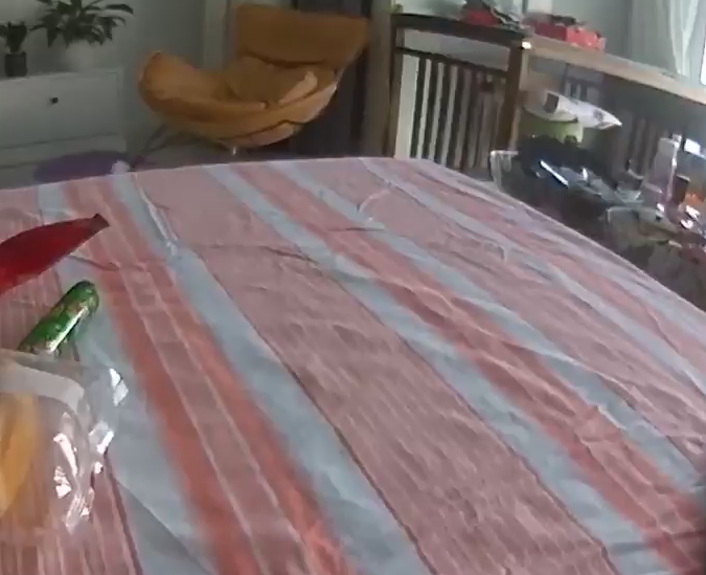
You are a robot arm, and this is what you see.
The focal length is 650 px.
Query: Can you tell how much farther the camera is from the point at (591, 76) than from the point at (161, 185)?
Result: 2.329 m
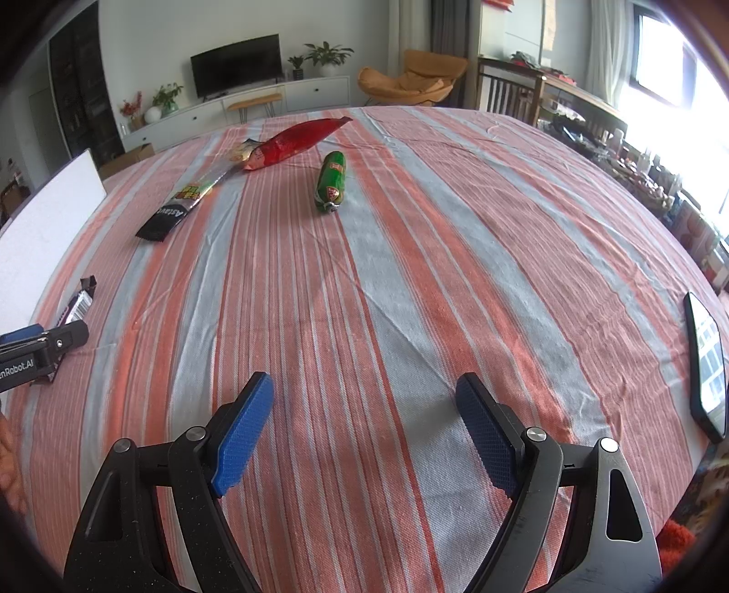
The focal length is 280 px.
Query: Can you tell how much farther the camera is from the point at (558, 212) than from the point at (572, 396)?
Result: 0.110 m
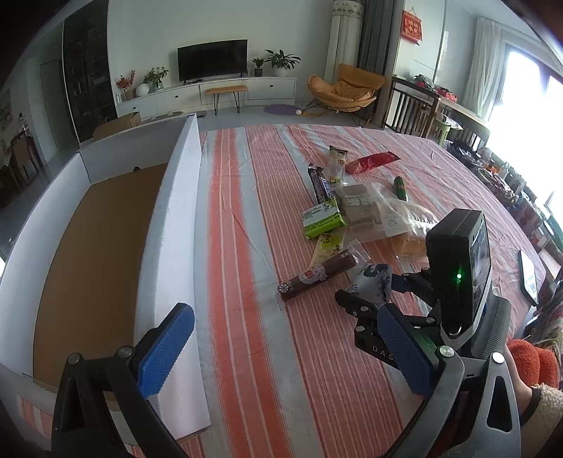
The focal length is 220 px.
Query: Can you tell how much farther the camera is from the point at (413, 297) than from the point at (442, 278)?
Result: 0.138 m
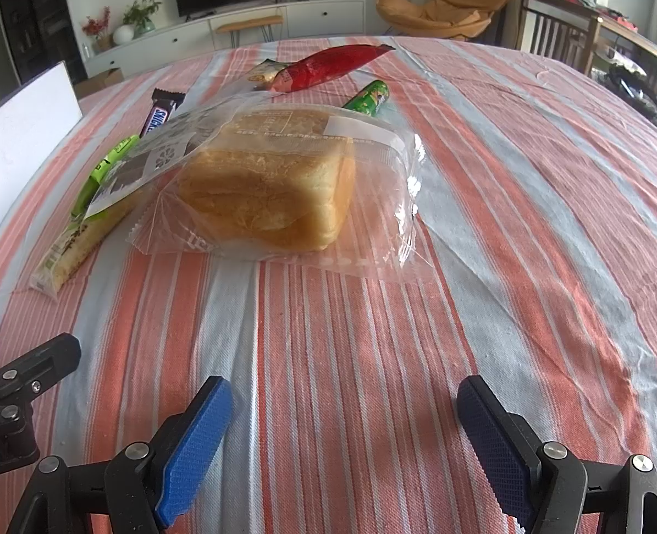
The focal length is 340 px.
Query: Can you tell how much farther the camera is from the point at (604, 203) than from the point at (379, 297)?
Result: 0.041 m
